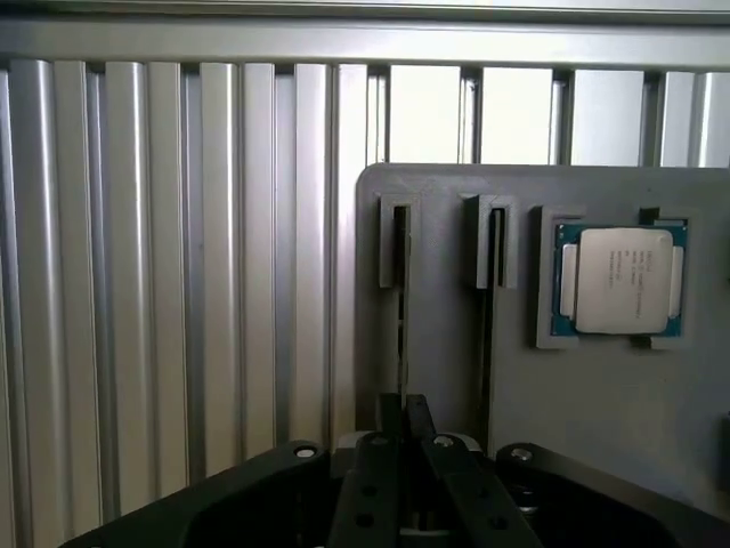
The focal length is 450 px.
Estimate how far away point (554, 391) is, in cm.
19.4
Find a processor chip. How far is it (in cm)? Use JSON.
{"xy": [624, 263], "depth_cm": 17.6}
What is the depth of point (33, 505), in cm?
20.3
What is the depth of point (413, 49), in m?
0.189
